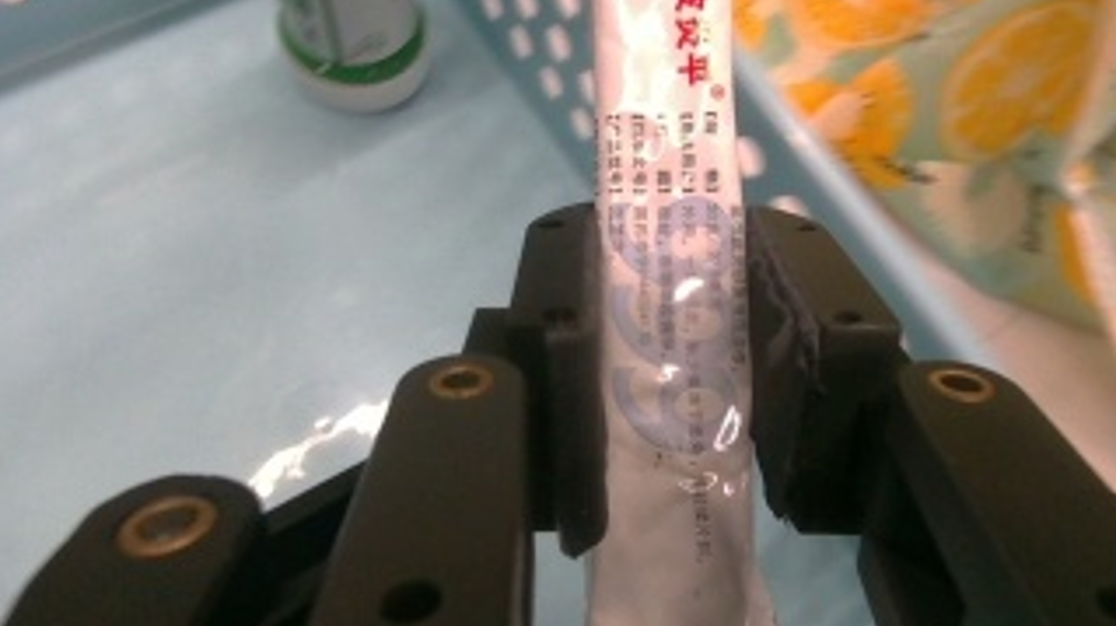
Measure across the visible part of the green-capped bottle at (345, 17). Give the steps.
Actual span ≈ 3.5 cm
Opposite edges: (278, 17), (421, 17)
Span in the image = 421 − 278 = 143 px
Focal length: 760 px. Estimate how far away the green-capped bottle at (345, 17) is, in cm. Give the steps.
Distance = focal length × actual span ÷ span in the image = 760 × 3.5 ÷ 143 = 18.6 cm
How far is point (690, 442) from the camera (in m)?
0.097
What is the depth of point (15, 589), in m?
0.174
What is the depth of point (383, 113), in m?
0.219
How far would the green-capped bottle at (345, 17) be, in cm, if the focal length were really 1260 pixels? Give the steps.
Distance = focal length × actual span ÷ span in the image = 1260 × 3.5 ÷ 143 = 30.8 cm
